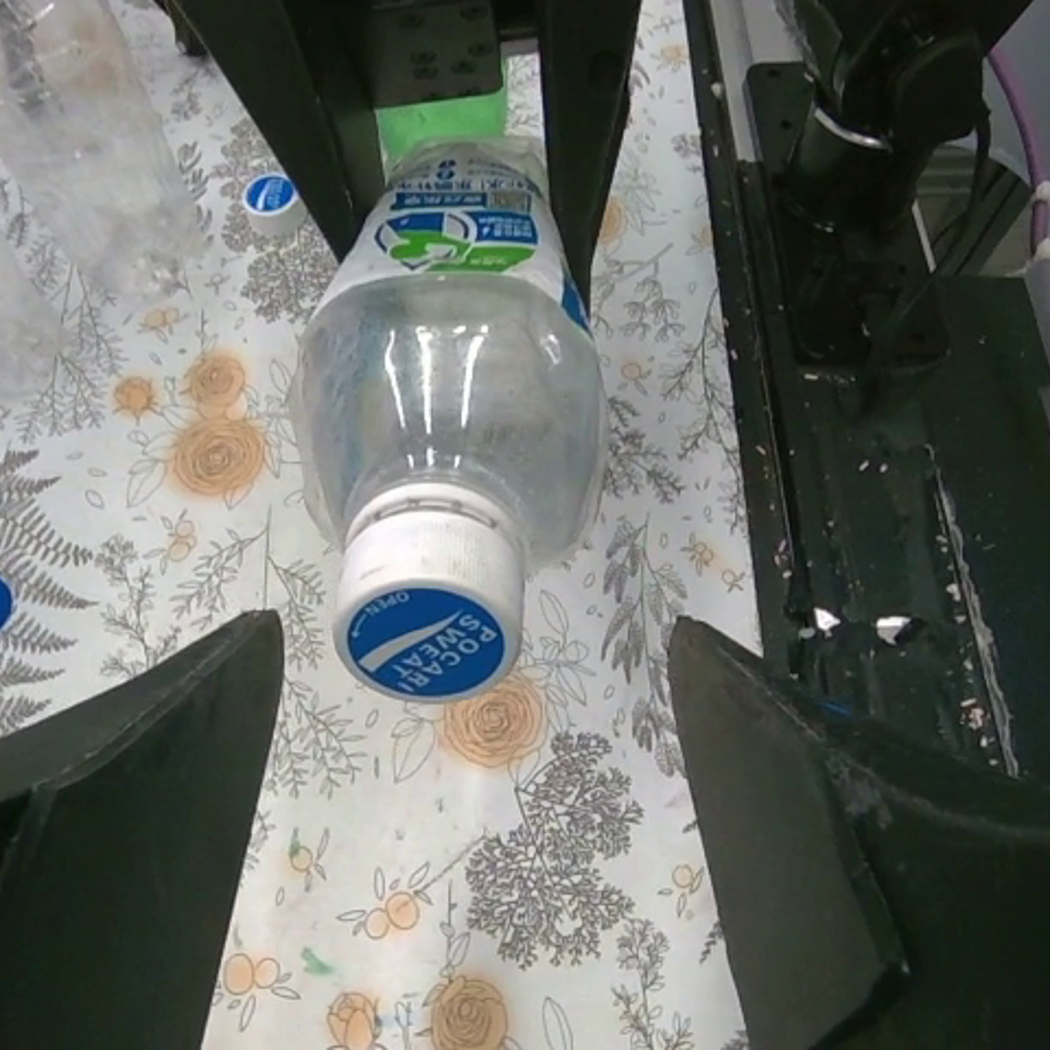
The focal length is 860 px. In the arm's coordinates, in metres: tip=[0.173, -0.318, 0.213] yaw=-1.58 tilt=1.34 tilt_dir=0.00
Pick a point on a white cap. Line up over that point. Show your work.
White cap: pixel (429, 600)
Going straight down, the gripper lands at: (475, 636)
Gap right in the picture ≈ -0.006 m
Gap up in the picture ≈ -0.003 m
Picture right, in the arm's axes = (cos(yaw), sin(yaw)) = (cos(-1.58), sin(-1.58)) = (-0.009, -1.000)
Picture up, in the arm's axes = (-sin(yaw), cos(yaw)) = (1.000, -0.009)
Move = gap right × picture right + gap up × picture up = -0.006 × (-0.009, -1.000) + (-0.003) × (1.000, -0.009) = (-0.003, 0.006) m
Target = tip + move = (0.173, -0.318) + (-0.003, 0.006) = (0.170, -0.312) m
Distance to move = √((-0.003)² + 0.006²) = 0.007 m
Lined up to begin with (within 0.02 m)? 0.007 < 0.02, so yes
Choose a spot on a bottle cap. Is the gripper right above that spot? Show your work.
Bottle cap: pixel (274, 206)
Going straight down, the gripper lands at: (475, 636)
Gap right in the picture ≈ -0.115 m
Gap up in the picture ≈ 0.289 m
Picture right, in the arm's axes = (cos(yaw), sin(yaw)) = (cos(-1.58), sin(-1.58)) = (-0.009, -1.000)
Picture up, in the arm's axes = (-sin(yaw), cos(yaw)) = (1.000, -0.009)
Move = gap right × picture right + gap up × picture up = -0.115 × (-0.009, -1.000) + 0.289 × (1.000, -0.009) = (0.290, 0.112) m
Target = tip + move = (0.173, -0.318) + (0.290, 0.112) = (0.463, -0.206) m
Distance to move = √(0.290² + 0.112²) = 0.311 m
Lined up (within 0.02 m)? 0.311 ≥ 0.02, so no
